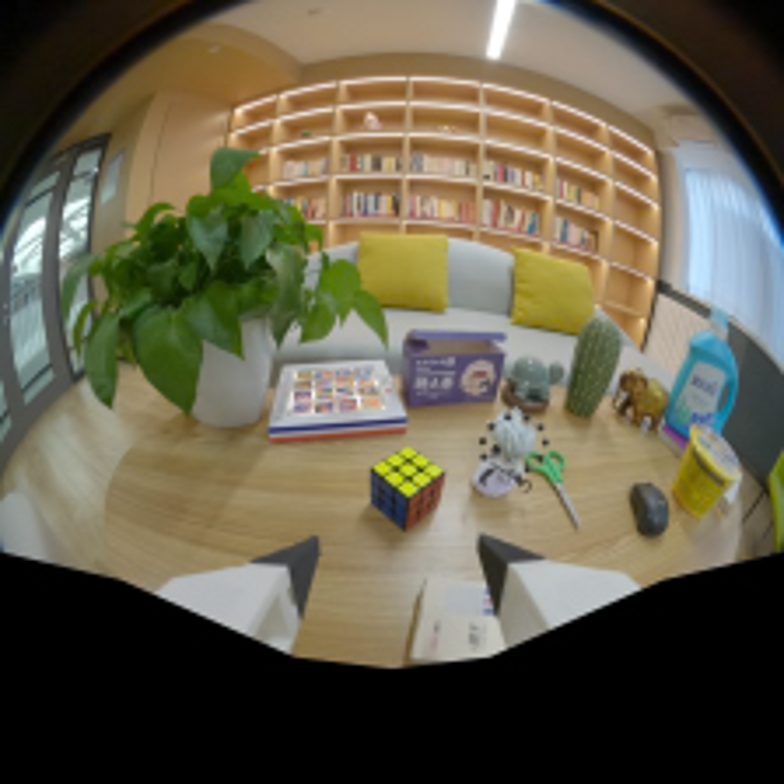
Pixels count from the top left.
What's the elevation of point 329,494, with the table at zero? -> 0.0 cm.
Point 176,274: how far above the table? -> 23.9 cm.
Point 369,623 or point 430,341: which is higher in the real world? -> Point 430,341.
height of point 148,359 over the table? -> 17.3 cm.
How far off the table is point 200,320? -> 19.2 cm.
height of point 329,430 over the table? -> 1.6 cm.
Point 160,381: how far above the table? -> 15.1 cm.
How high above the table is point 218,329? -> 18.0 cm.
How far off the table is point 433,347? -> 9.7 cm.
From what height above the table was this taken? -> 26.0 cm.
